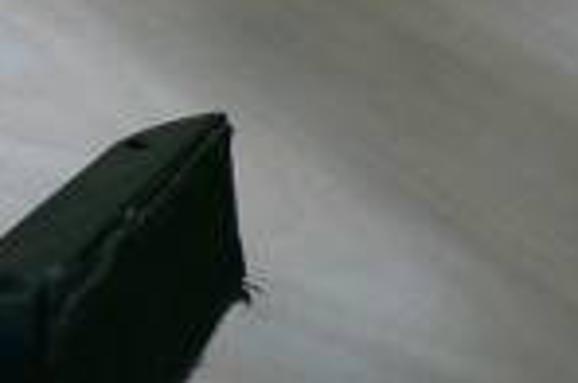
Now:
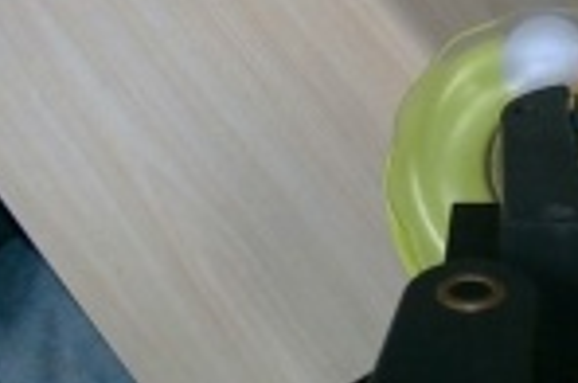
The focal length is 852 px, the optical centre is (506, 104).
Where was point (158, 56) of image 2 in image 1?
out of view
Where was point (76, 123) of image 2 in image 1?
out of view
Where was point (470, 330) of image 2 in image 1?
on the gripper
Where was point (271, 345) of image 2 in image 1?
out of view
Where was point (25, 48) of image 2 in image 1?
out of view
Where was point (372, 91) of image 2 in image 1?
out of view
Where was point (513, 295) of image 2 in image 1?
on the gripper
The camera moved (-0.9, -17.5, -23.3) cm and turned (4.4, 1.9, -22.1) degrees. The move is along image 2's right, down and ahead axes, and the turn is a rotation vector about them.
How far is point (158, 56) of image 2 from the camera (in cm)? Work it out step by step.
Match in image 1: out of view, so can't triangulate
Depth by eye ≈ 40.9 cm
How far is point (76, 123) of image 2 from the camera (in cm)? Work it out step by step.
Match in image 1: out of view, so can't triangulate
Depth by eye ≈ 40.6 cm
